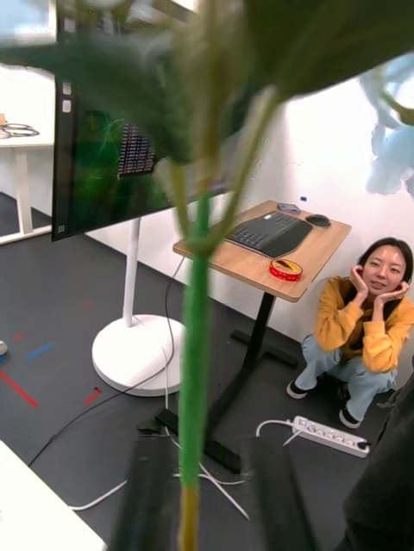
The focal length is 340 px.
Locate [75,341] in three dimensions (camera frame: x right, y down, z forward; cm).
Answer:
(-64.2, 32.7, 170.7)

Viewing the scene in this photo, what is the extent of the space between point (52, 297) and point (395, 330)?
1.774 meters

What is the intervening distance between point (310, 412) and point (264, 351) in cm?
40.6

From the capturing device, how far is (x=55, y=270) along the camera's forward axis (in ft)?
7.256

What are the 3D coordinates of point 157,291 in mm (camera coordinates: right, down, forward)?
(-294, 96, 2212)

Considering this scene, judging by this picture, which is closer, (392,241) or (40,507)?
(40,507)

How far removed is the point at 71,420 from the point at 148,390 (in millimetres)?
328

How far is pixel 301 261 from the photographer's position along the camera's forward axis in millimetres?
1175

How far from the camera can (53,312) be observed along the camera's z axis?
186.5 centimetres

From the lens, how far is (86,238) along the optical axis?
105.70 inches

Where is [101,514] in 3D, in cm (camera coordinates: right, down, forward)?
(-32.6, 76.7, 107.9)

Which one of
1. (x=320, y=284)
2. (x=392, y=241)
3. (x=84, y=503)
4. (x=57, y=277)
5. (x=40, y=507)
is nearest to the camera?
(x=40, y=507)

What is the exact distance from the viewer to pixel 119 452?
126.0 cm

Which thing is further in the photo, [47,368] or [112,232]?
[112,232]

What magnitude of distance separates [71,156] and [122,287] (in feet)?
4.549

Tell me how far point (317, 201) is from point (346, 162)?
0.697 feet

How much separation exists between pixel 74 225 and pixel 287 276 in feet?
2.151

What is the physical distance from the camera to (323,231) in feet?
4.777

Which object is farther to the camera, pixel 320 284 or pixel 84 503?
pixel 320 284

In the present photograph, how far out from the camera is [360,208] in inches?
59.04

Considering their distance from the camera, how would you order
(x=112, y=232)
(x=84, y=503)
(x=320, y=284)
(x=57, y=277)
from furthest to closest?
1. (x=112, y=232)
2. (x=57, y=277)
3. (x=320, y=284)
4. (x=84, y=503)

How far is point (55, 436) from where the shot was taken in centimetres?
126.8

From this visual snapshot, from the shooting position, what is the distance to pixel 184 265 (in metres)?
2.258
